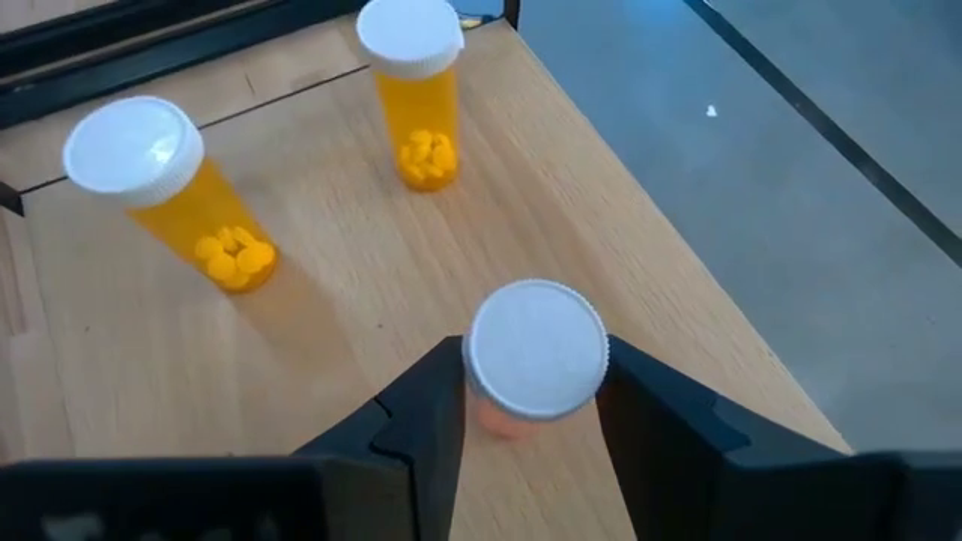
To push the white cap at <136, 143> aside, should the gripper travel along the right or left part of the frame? Left.
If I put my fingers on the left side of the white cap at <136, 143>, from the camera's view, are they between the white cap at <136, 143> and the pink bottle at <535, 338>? No.
